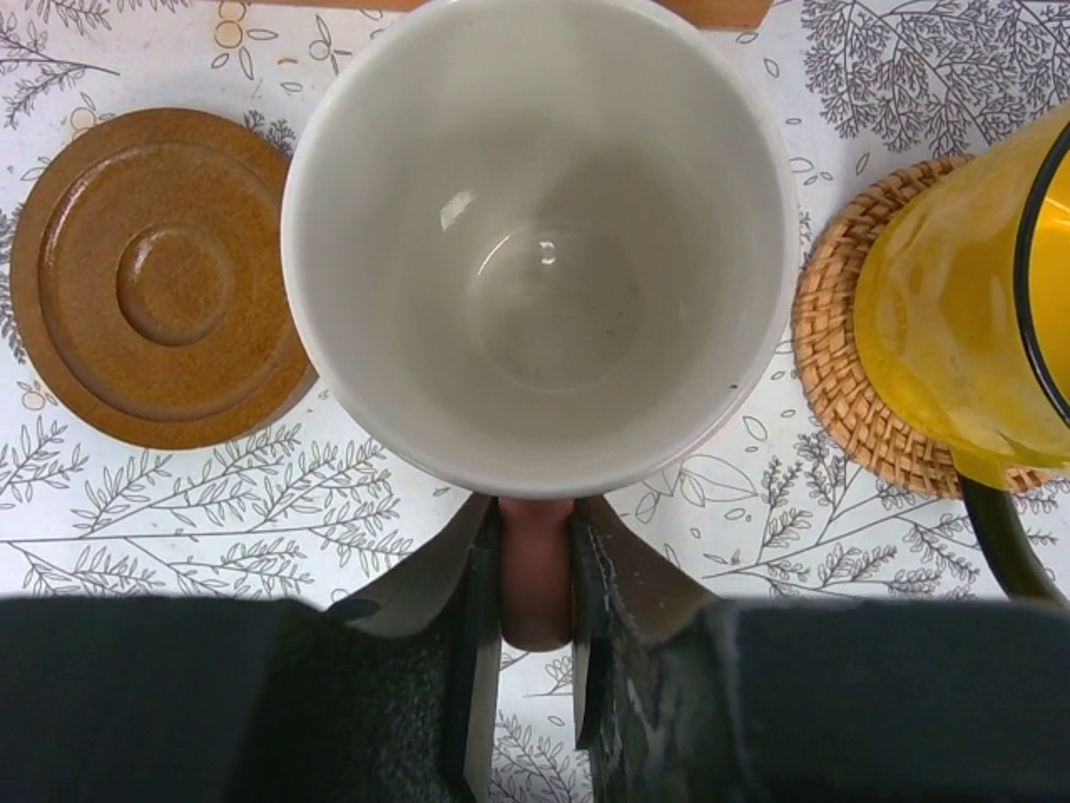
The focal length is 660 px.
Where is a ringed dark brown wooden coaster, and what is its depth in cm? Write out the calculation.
Pixel: (154, 318)
Edge pixels: (134, 113), (176, 447)
Size in the image = √((176 - 134)² + (447 - 113)²) = 337 px
Physical size ≈ 10.7 cm
Depth = focal length × physical size / size in the image = 660 × 10.7 / 337 = 21.0 cm
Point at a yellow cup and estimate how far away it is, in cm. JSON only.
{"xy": [963, 283], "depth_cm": 13.4}
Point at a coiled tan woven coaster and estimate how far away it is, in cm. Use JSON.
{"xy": [860, 422], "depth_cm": 20.4}
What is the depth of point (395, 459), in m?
0.22
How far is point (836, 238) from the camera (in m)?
0.20
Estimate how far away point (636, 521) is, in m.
0.21
